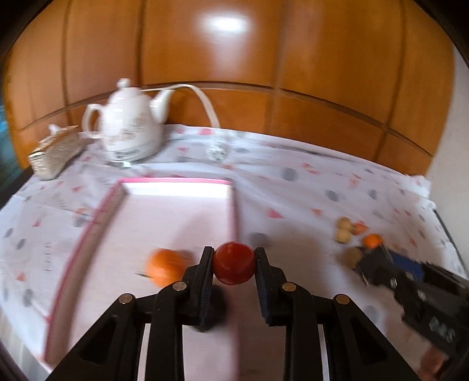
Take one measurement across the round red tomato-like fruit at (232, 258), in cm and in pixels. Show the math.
Physical size ≈ 2.7 cm
Endpoints: (230, 241), (236, 284)
Size in pixels = √((236 - 230)² + (284 - 241)²) = 43 px
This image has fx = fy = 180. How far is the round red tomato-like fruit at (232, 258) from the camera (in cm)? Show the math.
Depth = focal length × physical size / size in pixels = 180 × 2.7 / 43 = 11.3 cm
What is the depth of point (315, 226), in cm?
25.7
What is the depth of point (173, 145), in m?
0.421
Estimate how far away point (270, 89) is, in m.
0.387
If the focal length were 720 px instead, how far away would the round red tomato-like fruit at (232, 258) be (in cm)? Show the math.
Depth = focal length × physical size / size in pixels = 720 × 2.7 / 43 = 45.2 cm
